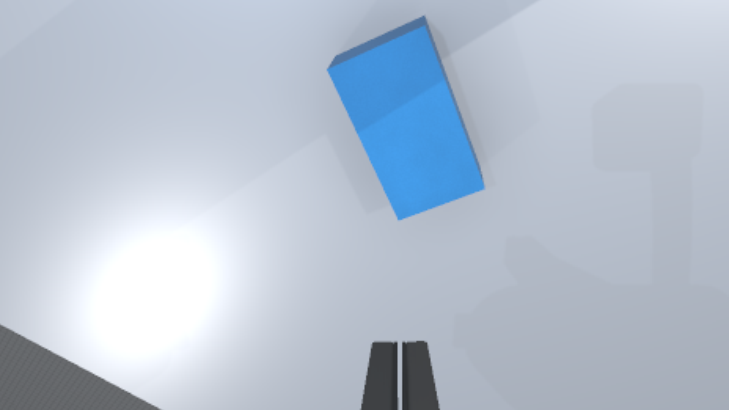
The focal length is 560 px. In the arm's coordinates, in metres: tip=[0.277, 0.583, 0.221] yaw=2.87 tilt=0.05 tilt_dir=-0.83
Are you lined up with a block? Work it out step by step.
Block: at (407, 118)
Spot straight below the gripper: (411, 151)
Offset right in the picture ≈ -0.002 m
Offset up in the picture ≈ 0.014 m
Picture right, in the arm's axes = (cos(yaw), sin(yaw)) = (cos(2.87), sin(2.87)) = (-0.963, 0.268)
Picture up, in the arm's axes = (-sin(yaw), cos(yaw)) = (-0.268, -0.963)
Move = offset right × picture right + offset up × picture up = -0.002 × (-0.963, 0.268) + 0.014 × (-0.268, -0.963) = (-0.002, -0.014) m
New position = tip + move = (0.277, 0.583) + (-0.002, -0.014) = (0.275, 0.569) m
Length of the move = √((-0.002)² + (-0.014)²) = 0.014 m
Lined up (within 0.02 m)? 0.014 < 0.02, so yes
